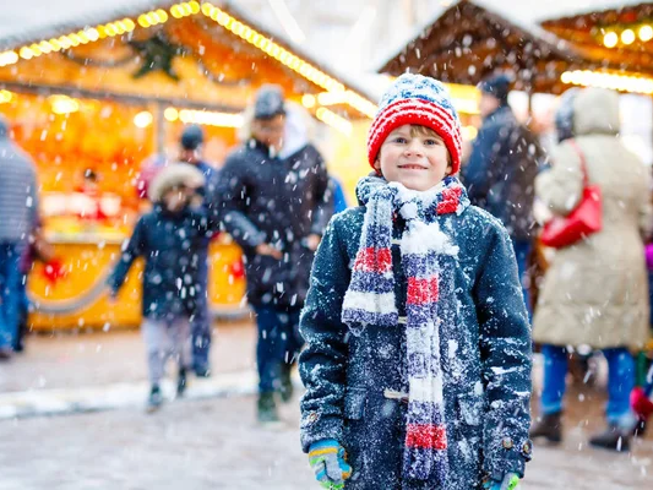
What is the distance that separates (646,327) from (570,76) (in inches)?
163

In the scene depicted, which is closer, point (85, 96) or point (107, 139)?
point (85, 96)

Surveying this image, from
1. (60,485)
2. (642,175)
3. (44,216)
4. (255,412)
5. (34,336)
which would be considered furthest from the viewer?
(44,216)

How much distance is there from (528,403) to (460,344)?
0.79ft

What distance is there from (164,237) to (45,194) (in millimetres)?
8150

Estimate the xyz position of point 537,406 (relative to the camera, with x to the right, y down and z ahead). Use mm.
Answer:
(1570, 1200, 6756)

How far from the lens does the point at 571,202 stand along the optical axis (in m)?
5.44

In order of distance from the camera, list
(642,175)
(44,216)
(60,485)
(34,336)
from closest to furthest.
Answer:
(60,485)
(642,175)
(34,336)
(44,216)

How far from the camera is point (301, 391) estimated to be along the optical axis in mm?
7518

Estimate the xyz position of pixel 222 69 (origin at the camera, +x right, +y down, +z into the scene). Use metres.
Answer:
(-1.52, -2.57, 13.31)

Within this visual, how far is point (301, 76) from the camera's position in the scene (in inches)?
537

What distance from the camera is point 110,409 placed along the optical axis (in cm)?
673

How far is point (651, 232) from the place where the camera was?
6.73m

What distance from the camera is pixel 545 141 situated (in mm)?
8786

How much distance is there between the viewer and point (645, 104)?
1306 cm

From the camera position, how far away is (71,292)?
446 inches

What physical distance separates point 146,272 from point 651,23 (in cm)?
530

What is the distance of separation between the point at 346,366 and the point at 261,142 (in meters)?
3.89

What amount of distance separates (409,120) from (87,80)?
34.8ft

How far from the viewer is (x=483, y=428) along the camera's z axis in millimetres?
2332

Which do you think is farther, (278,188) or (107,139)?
(107,139)

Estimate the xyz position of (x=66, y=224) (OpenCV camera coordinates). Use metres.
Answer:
(-3.68, -0.29, 12.89)

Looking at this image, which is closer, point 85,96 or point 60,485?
point 60,485
